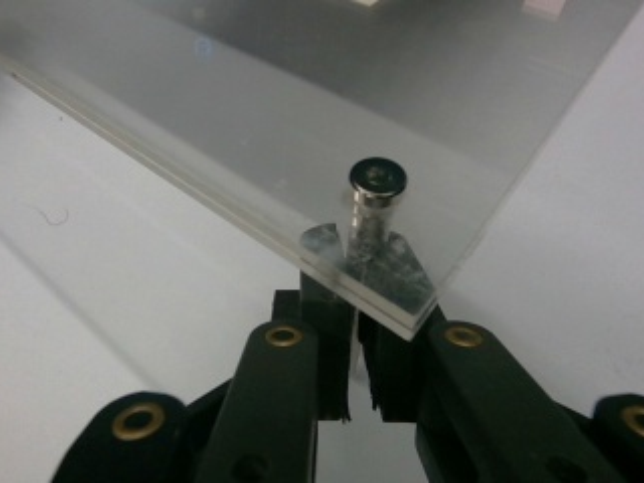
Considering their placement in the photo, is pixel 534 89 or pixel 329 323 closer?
pixel 329 323

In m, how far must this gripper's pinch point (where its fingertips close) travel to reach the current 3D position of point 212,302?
0.047

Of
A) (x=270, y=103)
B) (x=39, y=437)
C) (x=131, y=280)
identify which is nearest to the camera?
(x=39, y=437)

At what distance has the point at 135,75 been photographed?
183 mm

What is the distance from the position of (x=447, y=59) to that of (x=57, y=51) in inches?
6.93

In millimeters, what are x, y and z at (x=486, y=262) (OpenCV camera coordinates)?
(49, 6, 131)

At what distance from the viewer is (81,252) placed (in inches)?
5.80

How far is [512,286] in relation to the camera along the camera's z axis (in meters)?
0.128

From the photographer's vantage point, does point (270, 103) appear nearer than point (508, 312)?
No

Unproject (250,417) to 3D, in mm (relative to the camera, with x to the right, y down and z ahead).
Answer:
(-9, 22, 54)

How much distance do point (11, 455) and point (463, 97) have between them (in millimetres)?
180

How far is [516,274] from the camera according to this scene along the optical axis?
0.129 m

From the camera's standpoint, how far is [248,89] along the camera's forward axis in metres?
0.171

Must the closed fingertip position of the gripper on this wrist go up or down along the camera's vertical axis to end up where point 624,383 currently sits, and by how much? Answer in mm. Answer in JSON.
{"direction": "down", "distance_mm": 30}

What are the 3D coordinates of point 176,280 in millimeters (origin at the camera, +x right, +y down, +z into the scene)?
(-47, 13, 139)

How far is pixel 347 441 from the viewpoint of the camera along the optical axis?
0.367 feet

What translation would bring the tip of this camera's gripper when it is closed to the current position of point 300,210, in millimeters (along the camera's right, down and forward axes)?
(-12, -16, 16)

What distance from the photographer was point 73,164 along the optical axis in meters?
0.168

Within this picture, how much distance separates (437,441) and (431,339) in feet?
0.050

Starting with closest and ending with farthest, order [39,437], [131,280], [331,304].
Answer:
[331,304]
[39,437]
[131,280]

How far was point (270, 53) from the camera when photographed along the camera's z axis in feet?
0.593

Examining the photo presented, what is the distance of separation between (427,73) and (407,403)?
13.2 centimetres

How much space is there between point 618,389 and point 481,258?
4.7 centimetres

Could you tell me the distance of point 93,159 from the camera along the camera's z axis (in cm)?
16.8

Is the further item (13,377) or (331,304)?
(13,377)

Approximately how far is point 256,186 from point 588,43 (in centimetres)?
14.3

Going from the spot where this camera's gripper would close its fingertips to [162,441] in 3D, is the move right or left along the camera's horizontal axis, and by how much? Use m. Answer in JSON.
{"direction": "left", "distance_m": 0.025}
